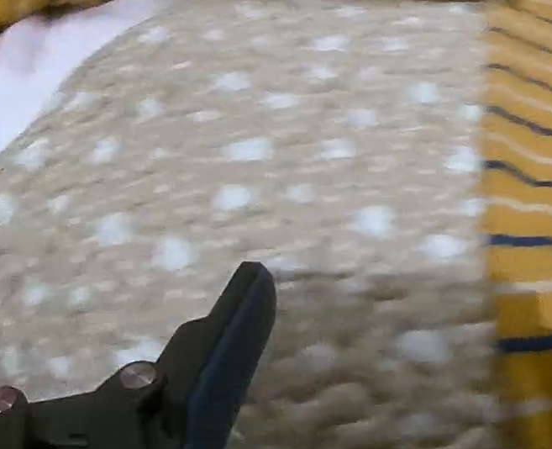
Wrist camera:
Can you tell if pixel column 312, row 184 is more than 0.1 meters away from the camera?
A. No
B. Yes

B. Yes

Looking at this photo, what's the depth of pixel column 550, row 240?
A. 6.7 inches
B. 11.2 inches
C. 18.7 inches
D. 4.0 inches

A. 6.7 inches

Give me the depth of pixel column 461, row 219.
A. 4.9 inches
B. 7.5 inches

B. 7.5 inches

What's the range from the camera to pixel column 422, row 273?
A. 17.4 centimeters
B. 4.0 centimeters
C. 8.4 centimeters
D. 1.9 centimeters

A. 17.4 centimeters

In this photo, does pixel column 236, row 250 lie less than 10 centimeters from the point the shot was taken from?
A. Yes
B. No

B. No

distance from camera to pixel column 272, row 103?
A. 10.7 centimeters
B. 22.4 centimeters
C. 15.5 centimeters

B. 22.4 centimeters

